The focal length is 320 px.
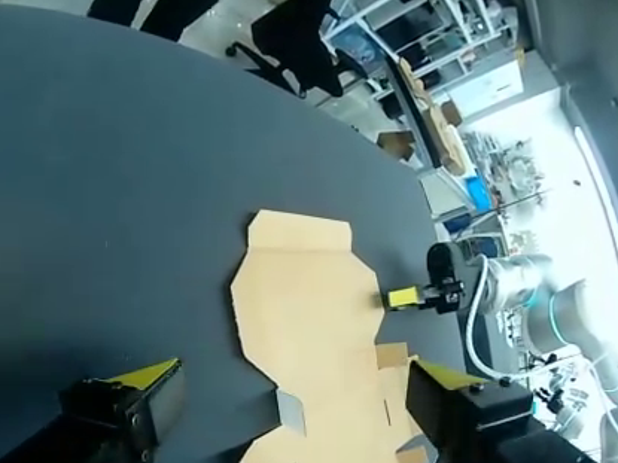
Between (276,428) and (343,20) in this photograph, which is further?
(343,20)

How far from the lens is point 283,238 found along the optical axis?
0.353 metres

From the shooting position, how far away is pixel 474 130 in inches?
163.37

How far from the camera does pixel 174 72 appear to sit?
0.313 meters

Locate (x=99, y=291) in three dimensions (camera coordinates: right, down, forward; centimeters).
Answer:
(-15.0, 4.0, 18.6)

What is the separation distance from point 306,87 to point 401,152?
36.54 inches

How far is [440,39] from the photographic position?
113.39 inches

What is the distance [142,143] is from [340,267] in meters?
0.288

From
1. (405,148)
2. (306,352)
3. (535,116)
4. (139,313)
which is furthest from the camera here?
(535,116)

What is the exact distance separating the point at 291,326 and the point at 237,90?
31.0cm

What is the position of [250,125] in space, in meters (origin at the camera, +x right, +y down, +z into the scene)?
(-0.073, -0.136, 0.382)

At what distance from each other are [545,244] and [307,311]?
4802 millimetres

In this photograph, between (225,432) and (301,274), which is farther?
(301,274)

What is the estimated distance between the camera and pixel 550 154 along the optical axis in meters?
3.673

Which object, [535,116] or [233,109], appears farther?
[535,116]

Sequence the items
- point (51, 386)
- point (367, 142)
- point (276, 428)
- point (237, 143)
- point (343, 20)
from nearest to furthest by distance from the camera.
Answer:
point (51, 386), point (276, 428), point (237, 143), point (367, 142), point (343, 20)

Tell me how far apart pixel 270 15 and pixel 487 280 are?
4.969ft

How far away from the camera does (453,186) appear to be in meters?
1.622

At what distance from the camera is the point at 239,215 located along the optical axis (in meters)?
0.316

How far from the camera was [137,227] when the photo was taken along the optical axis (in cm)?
22.8

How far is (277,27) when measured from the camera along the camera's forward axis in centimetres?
129.7

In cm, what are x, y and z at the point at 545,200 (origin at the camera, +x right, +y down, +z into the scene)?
(353.6, -55.0, 371.0)

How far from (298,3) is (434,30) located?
6.800 ft
